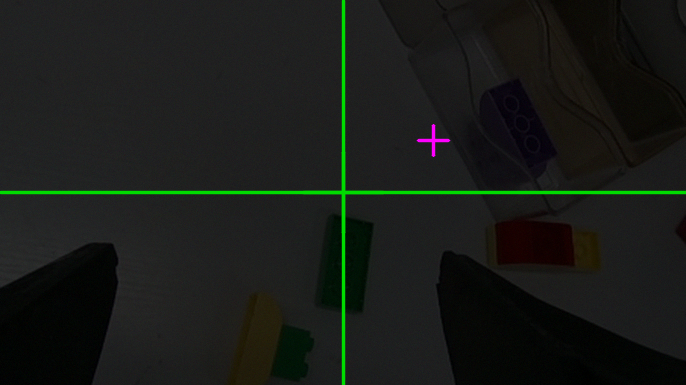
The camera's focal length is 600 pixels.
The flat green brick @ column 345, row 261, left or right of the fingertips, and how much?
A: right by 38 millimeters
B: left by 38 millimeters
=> A
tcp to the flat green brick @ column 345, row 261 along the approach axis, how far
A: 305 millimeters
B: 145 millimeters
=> B
